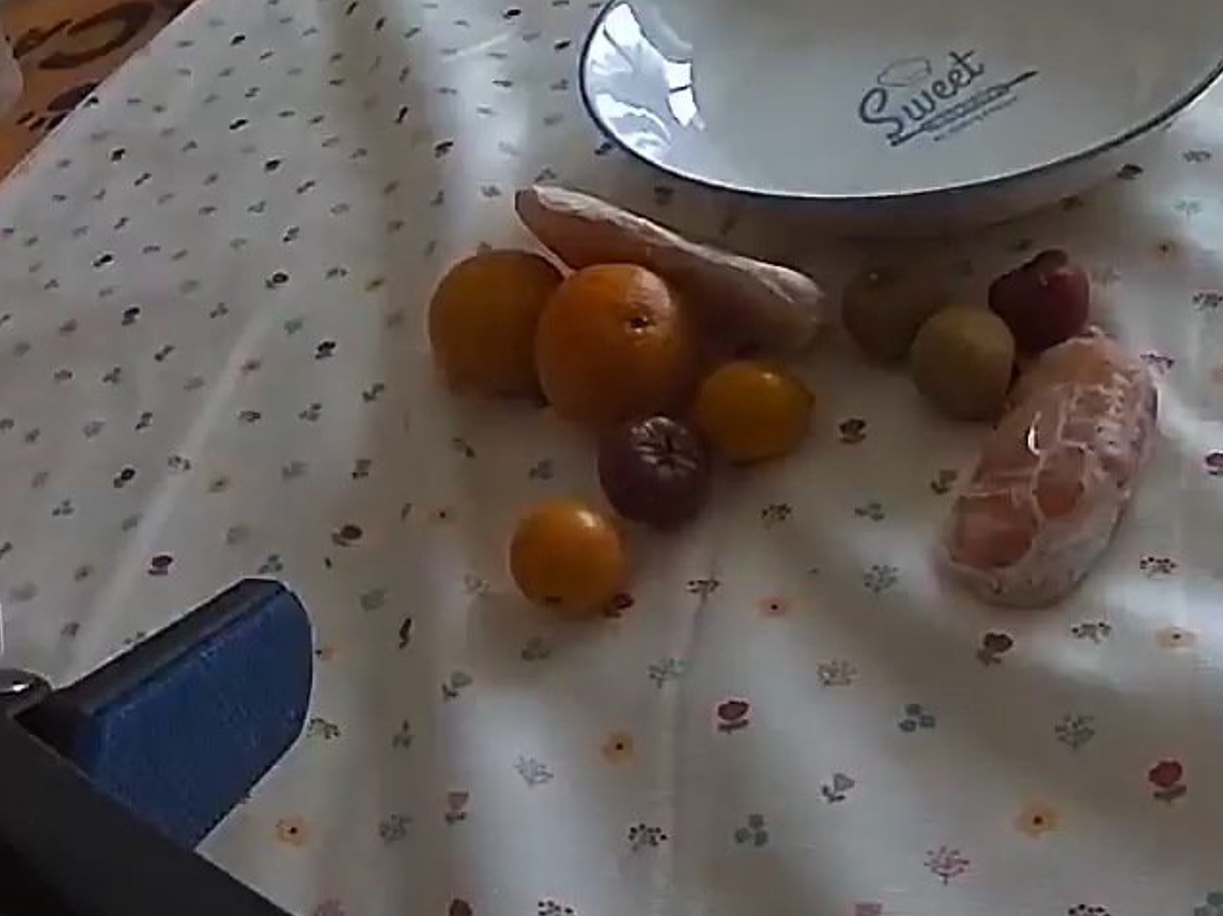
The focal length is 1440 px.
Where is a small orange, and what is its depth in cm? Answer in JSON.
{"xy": [570, 552], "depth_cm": 31.2}
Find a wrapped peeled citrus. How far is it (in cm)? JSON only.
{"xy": [1054, 494], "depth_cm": 29.2}
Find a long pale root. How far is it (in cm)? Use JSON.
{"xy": [674, 249], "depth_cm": 36.2}
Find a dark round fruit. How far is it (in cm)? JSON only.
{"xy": [658, 469], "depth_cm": 32.6}
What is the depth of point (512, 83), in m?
0.524
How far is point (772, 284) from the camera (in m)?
0.347
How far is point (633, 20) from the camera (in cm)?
47.4
